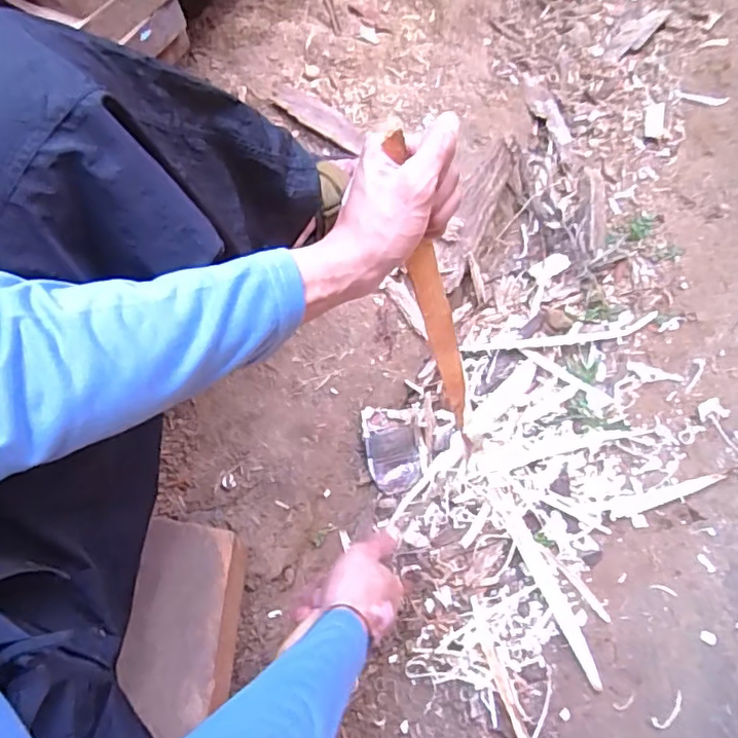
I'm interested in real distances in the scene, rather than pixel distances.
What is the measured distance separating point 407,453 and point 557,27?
0.829m

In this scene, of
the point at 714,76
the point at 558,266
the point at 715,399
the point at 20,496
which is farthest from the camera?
the point at 714,76

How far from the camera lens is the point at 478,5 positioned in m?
1.059

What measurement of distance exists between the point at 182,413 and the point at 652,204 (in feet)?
2.486

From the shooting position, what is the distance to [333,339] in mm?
760

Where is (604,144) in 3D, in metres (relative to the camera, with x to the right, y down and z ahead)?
(0.380, -0.362, 0.981)

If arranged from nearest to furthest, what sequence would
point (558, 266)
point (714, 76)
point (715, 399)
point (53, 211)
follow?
point (53, 211), point (715, 399), point (558, 266), point (714, 76)

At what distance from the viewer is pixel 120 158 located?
13.24 inches

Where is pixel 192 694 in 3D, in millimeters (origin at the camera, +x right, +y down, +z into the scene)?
(-147, 272, 508)

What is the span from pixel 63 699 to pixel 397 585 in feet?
0.930

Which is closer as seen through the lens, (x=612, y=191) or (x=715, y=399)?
(x=715, y=399)

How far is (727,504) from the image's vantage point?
682 millimetres

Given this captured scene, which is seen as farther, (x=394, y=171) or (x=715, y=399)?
(x=715, y=399)

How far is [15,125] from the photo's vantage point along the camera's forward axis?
0.306 m

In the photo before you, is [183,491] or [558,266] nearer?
[183,491]

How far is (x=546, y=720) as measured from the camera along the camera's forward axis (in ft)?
2.121

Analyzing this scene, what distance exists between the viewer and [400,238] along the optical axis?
390 millimetres

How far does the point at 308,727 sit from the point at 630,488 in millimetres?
513

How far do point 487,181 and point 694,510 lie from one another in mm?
483

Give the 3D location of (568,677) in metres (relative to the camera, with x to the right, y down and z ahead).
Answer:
(0.217, 0.335, 0.660)

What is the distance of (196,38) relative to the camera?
0.934 metres

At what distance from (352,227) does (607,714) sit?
1.868 ft

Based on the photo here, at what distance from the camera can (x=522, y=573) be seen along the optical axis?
0.723 meters
